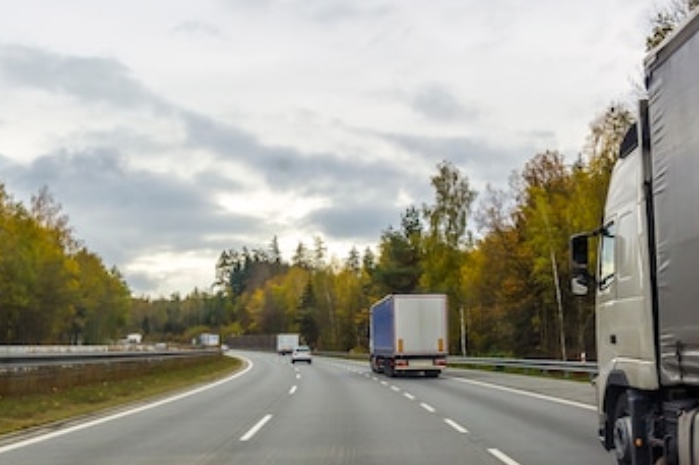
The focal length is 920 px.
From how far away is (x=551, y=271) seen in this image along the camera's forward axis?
5055 cm

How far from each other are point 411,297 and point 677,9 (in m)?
15.7

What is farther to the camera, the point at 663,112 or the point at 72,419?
the point at 72,419

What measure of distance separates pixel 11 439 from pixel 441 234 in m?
62.7

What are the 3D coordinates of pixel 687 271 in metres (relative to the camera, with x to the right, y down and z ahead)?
(2.87, 0.33, 7.60)

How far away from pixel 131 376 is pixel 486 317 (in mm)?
30439

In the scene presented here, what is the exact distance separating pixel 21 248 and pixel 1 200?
495 cm

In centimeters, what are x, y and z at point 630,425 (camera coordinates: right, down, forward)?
(281, 193, 896)

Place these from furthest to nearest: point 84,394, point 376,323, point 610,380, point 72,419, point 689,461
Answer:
point 376,323 > point 84,394 > point 72,419 > point 610,380 > point 689,461

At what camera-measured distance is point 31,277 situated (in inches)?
2685

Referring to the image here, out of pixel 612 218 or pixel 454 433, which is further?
pixel 454 433

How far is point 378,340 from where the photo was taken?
148 feet

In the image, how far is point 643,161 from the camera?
8.84m

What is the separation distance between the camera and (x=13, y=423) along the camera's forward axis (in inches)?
705

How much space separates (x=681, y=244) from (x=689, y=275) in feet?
1.02

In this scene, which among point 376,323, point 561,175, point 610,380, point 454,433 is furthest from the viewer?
point 561,175

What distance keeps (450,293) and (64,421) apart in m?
56.7

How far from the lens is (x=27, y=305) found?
233ft

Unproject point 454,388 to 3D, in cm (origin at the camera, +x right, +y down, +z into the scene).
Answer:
(341, 508, 2950)

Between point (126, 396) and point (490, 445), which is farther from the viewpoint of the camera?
point (126, 396)

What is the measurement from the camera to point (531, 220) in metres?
53.4

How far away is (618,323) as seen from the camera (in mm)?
9584
